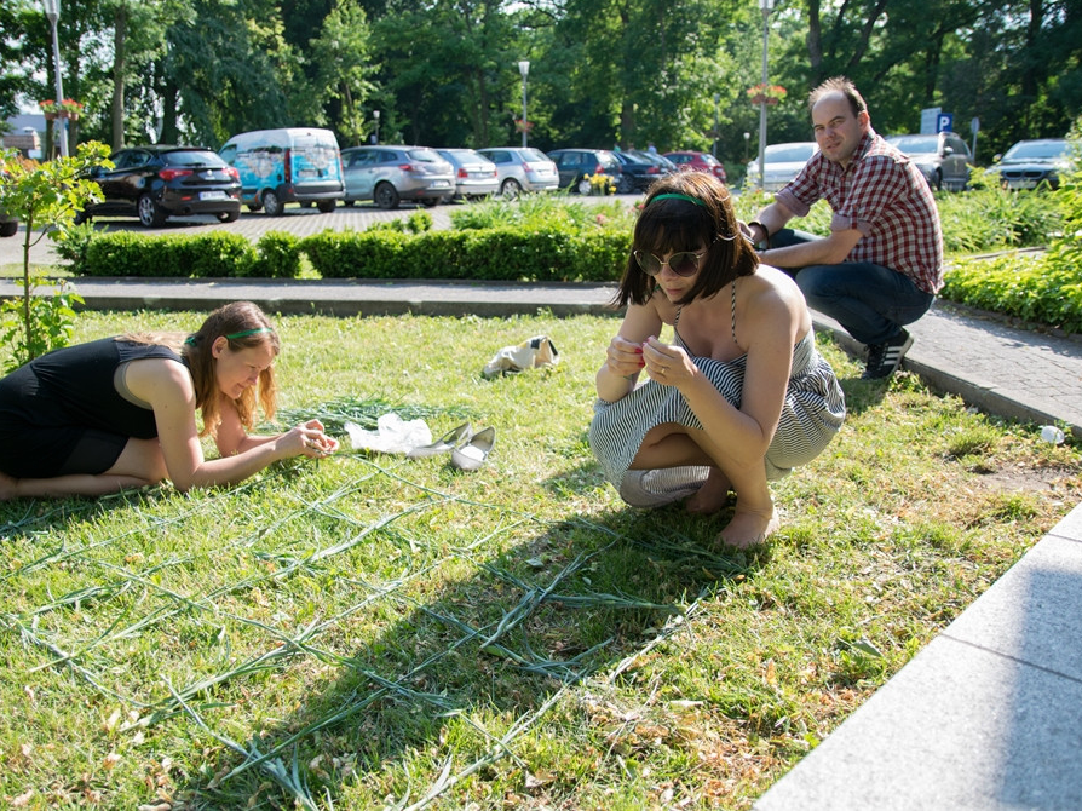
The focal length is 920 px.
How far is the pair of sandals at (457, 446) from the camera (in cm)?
415.6
